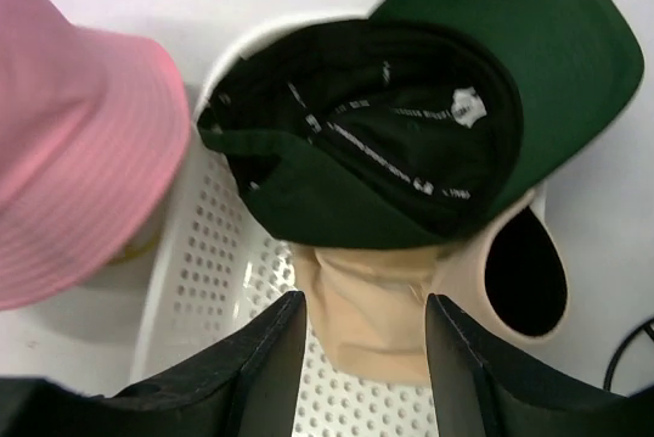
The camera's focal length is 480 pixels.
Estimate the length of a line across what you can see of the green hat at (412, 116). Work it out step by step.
Actual size ≈ 24.8 cm
Edge pixels: (246, 205), (614, 8)
Size in the image = √((614 - 246)² + (205 - 8)²) = 417 px
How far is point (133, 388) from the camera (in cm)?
7.6
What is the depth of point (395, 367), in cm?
32.7
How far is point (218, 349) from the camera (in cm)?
9.7
